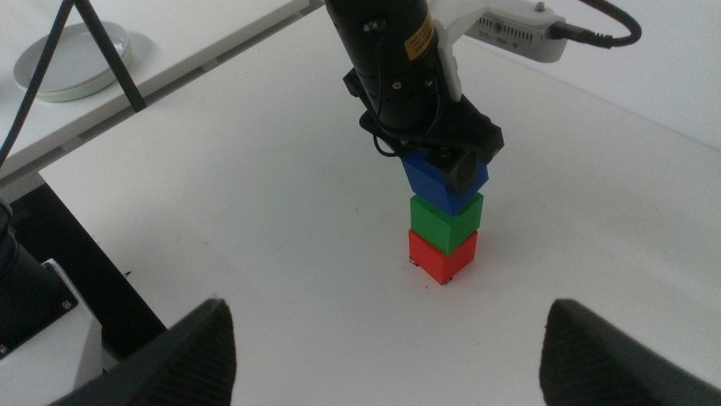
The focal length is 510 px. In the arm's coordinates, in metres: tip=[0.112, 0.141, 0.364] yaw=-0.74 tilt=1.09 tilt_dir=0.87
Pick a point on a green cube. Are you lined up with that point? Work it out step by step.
Green cube: at (444, 230)
Going straight down, the gripper lands: below the picture
Gap right in the picture ≈ 0.049 m
Gap up in the picture ≈ 0.236 m
Picture right, in the arm's axes = (cos(yaw), sin(yaw)) = (cos(-0.74), sin(-0.74)) = (0.738, -0.674)
Picture up, in the arm's axes = (-sin(yaw), cos(yaw)) = (0.674, 0.738)
Move = gap right · picture right + gap up · picture up = 0.049 · (0.738, -0.674) + 0.236 · (0.674, 0.738) = (0.195, 0.141) m
Goal = tip + move = (0.112, 0.141) + (0.195, 0.141) = (0.307, 0.282) m
Distance to move = √(0.195² + 0.141²) = 0.241 m
Lined up (within 0.02 m)? 0.241 ≥ 0.02, so no
